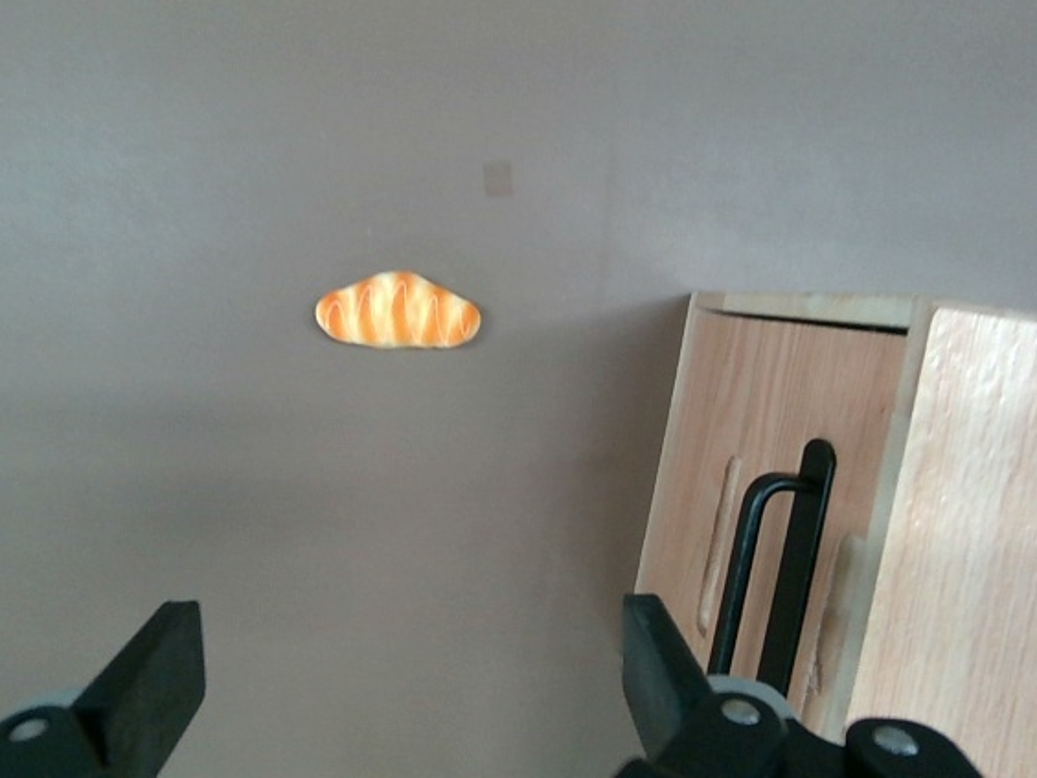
After img = np.flipud(img), which side of the roll at pixel (398, 313) is the long black handle at pixel (793, 549) on, right or left?
(A) left (B) right
=> (B)
Scanning the image from right to left, is the roll at pixel (398, 313) passed before the long black handle at pixel (793, 549)?
(A) yes (B) no
=> (B)
Suppose a haze effect is added that grows stronger toward the top of the picture; which of the long black handle at pixel (793, 549) or the roll at pixel (398, 313) looks hazier?
(A) the roll (B) the long black handle
=> (A)
